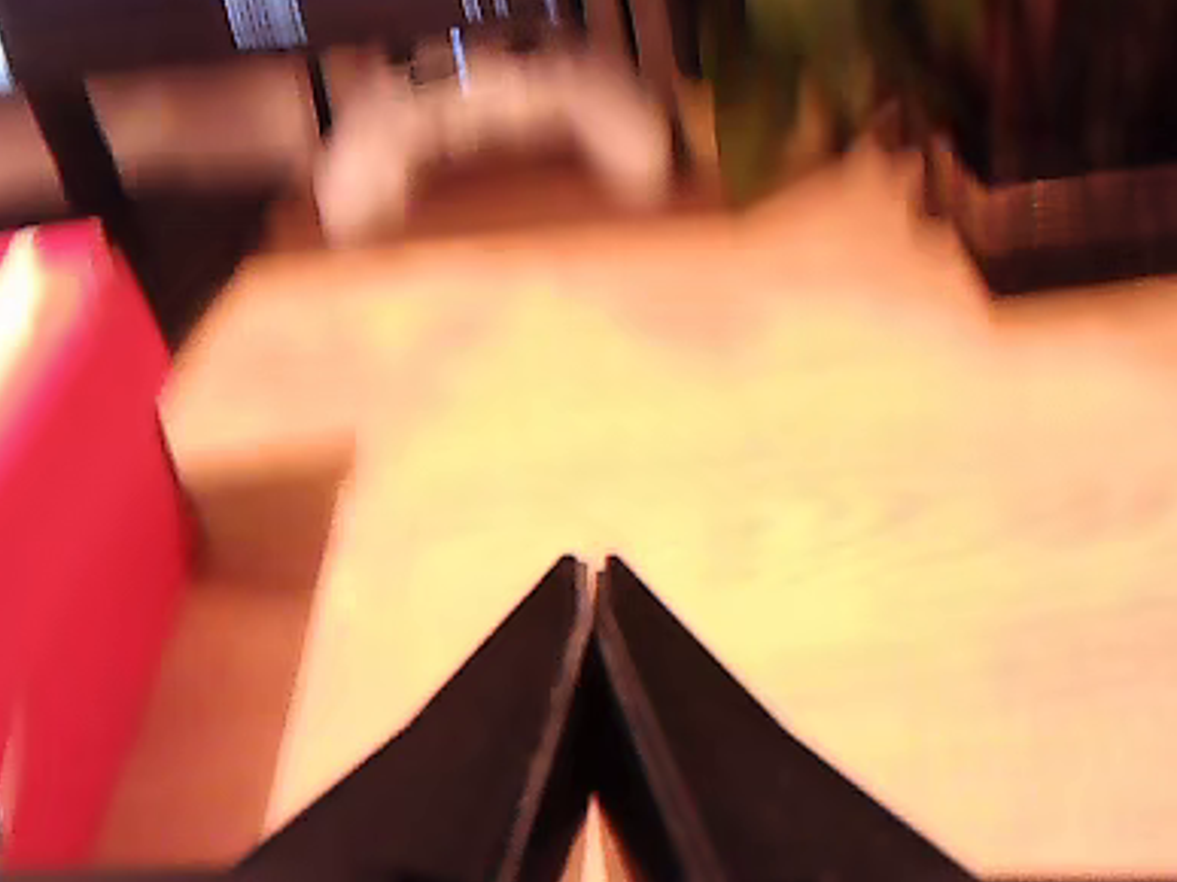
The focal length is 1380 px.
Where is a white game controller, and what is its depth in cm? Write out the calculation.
Position in the image: (512, 101)
Endpoints: (320, 160), (664, 119)
Apparent span = sqrt((664 - 320)^2 + (160 - 119)^2) = 346 px
Actual span ≈ 15.2 cm
Depth = focal length * actual span / apparent span = 1380 * 15.2 / 346 = 60.6 cm
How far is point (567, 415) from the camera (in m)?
0.466
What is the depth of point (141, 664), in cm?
39.0
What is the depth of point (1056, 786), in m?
0.311
